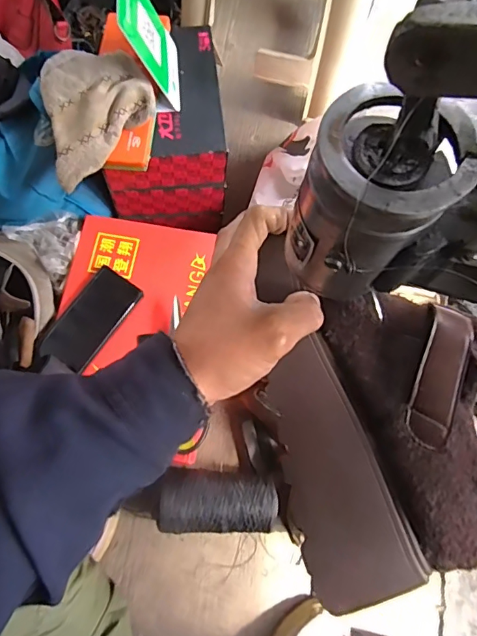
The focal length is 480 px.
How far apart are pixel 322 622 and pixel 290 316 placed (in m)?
0.541

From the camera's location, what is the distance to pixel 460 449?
30.7cm

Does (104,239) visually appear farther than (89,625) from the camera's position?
Yes

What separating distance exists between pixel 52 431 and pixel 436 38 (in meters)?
0.240

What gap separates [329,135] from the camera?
0.175 m

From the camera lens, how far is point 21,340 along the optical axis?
2.025ft

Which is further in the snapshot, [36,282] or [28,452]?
[36,282]

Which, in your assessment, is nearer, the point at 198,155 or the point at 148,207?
the point at 198,155

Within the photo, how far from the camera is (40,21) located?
73.0cm

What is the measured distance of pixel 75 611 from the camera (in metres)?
0.339

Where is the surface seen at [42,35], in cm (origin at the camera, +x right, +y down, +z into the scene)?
(-32.8, -47.4, 73.4)

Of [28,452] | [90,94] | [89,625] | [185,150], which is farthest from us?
[185,150]

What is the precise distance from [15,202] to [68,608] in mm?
478

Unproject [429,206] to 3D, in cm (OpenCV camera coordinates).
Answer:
(6.7, -4.0, 17.0)

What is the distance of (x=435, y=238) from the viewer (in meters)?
0.208

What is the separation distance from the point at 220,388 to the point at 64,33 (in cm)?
73.6

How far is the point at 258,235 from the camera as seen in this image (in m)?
0.324

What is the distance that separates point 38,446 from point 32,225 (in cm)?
49.8

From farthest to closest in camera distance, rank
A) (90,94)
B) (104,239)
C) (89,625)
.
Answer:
(104,239)
(90,94)
(89,625)

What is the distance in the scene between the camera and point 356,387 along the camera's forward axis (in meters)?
0.325

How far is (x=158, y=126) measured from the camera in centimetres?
60.0

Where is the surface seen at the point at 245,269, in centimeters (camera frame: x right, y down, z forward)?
(0.4, -3.3, 31.2)

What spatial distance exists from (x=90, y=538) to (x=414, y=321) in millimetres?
246
